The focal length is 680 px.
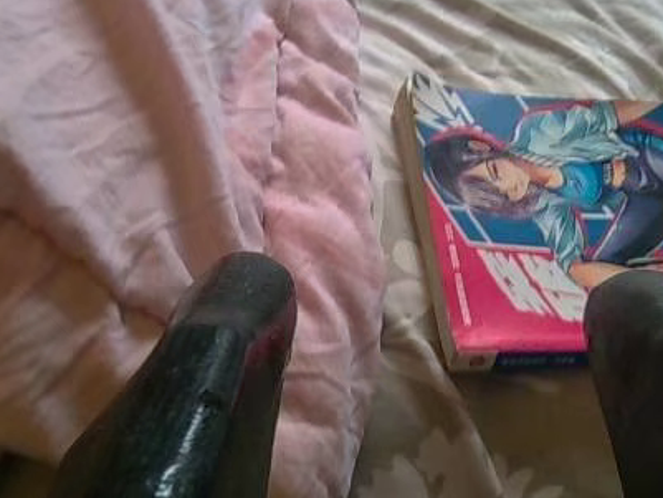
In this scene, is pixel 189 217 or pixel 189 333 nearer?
pixel 189 333

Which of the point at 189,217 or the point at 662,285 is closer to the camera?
the point at 662,285

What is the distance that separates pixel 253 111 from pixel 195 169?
0.173 feet

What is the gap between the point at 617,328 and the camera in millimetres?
88

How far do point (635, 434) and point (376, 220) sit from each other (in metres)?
0.20

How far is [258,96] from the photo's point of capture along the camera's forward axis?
276mm

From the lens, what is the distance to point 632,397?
0.271 ft

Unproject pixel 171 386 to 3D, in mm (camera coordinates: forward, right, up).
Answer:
(67, -16, -14)

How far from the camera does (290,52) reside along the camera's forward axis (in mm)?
308

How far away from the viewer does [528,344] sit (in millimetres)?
254

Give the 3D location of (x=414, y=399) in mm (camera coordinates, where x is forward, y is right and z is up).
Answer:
(250, 31, -57)

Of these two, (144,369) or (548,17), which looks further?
(548,17)

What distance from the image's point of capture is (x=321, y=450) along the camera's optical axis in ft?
0.71

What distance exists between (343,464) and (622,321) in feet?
0.50

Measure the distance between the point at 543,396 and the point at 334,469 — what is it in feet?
0.31

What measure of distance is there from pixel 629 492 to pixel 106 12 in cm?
23.1

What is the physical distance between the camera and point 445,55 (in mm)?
365

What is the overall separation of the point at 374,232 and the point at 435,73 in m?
0.13

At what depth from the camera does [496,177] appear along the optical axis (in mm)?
302

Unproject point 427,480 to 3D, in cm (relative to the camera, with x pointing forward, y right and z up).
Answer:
(24.9, 3.6, -8.8)

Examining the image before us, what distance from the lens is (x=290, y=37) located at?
0.32 m

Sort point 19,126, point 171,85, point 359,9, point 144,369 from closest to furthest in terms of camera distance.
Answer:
point 144,369 < point 19,126 < point 171,85 < point 359,9

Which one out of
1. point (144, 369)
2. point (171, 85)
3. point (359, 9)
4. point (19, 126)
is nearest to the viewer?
point (144, 369)
